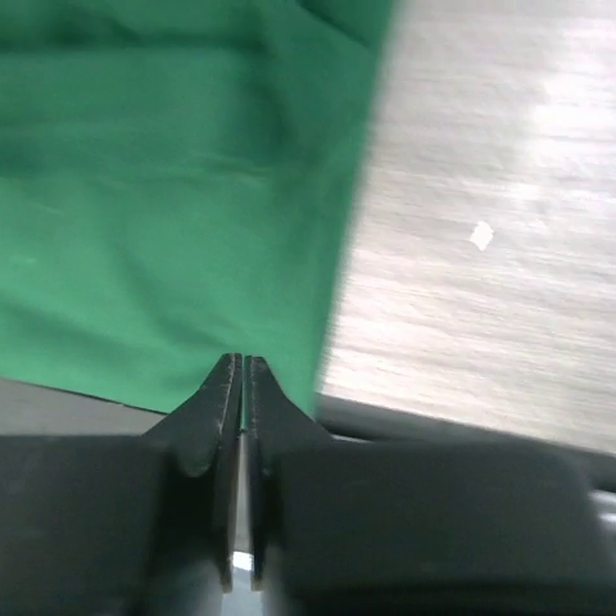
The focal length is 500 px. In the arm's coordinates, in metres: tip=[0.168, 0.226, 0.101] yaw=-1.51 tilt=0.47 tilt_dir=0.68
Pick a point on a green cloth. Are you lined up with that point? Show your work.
Green cloth: at (125, 173)
Spot straight below the gripper: (297, 264)
Offset right in the image ≈ -0.071 m
Offset up in the image ≈ 0.037 m
Image right, in the arm's axes = (cos(yaw), sin(yaw)) = (cos(-1.51), sin(-1.51)) = (0.061, -0.998)
Image up, in the arm's axes = (-sin(yaw), cos(yaw)) = (0.998, 0.061)
Move = offset right · image right + offset up · image up = -0.071 · (0.061, -0.998) + 0.037 · (0.998, 0.061) = (0.033, 0.073) m
Goal = tip + move = (0.168, 0.226) + (0.033, 0.073) = (0.201, 0.299) m
Distance to move = √(0.033² + 0.073²) = 0.080 m
Lined up (within 0.02 m)? 0.080 ≥ 0.02, so no
